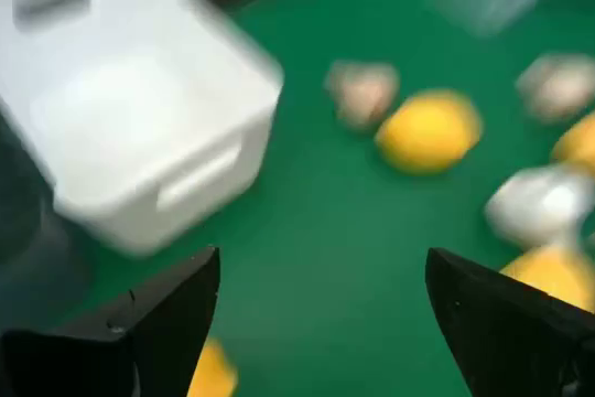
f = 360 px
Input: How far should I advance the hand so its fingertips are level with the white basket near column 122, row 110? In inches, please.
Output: Estimated 4.7 inches.
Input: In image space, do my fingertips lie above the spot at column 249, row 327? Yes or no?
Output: Yes.
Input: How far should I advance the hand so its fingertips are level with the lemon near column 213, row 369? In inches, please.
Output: Estimated 2.2 inches.
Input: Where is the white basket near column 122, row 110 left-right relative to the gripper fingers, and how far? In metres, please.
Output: About 0.104 metres left.
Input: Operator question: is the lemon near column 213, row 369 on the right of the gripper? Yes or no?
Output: No.
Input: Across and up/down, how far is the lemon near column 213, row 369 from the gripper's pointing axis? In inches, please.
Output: It's 1.8 inches left and 3.9 inches down in the gripper's frame.
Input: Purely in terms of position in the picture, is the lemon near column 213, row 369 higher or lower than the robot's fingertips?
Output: The lemon near column 213, row 369 is lower in the picture.
